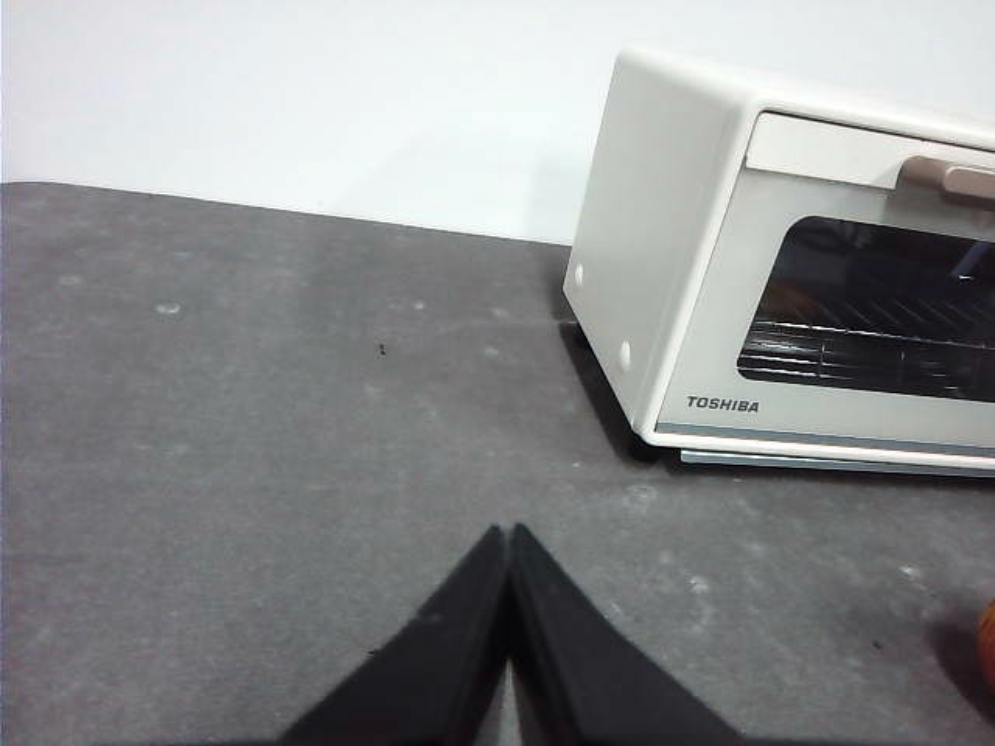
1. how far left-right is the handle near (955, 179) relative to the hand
From here, 7.3 in to the right.
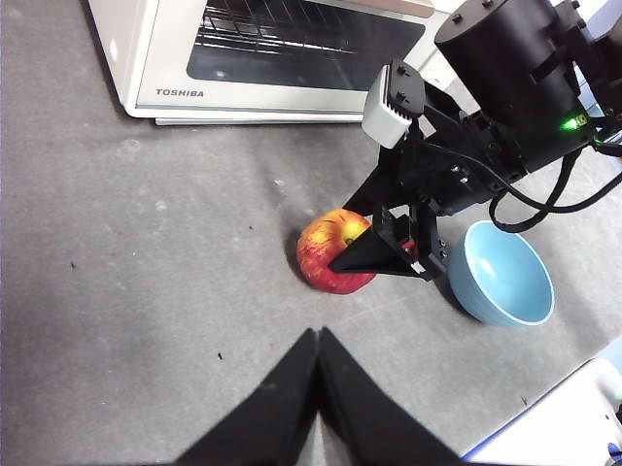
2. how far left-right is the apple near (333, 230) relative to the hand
From here, 0.5 in to the right.
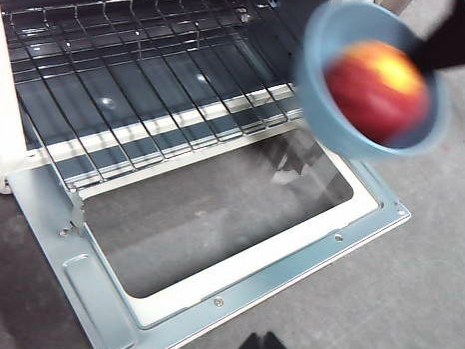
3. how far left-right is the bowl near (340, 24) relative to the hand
From here, 2.3 in to the right.
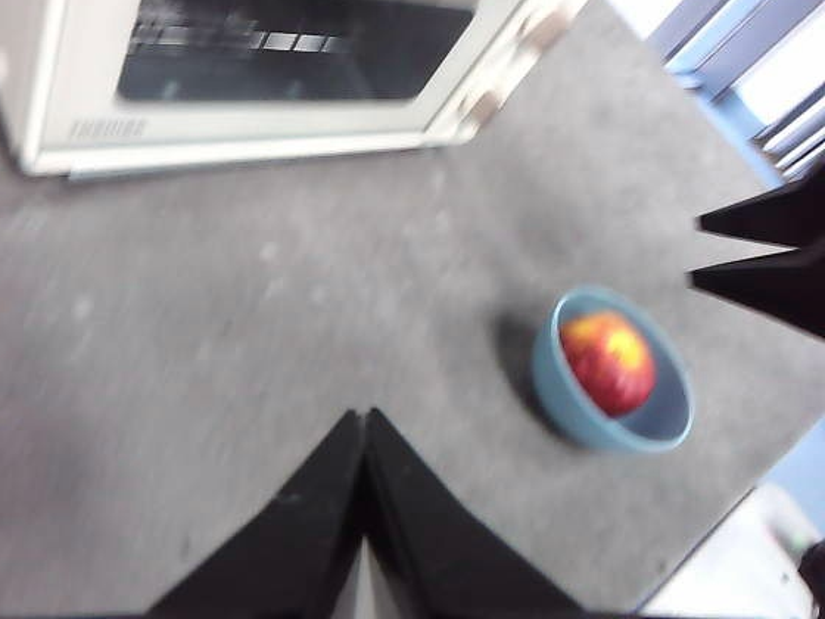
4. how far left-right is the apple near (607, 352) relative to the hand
From here, 6.4 in to the right.
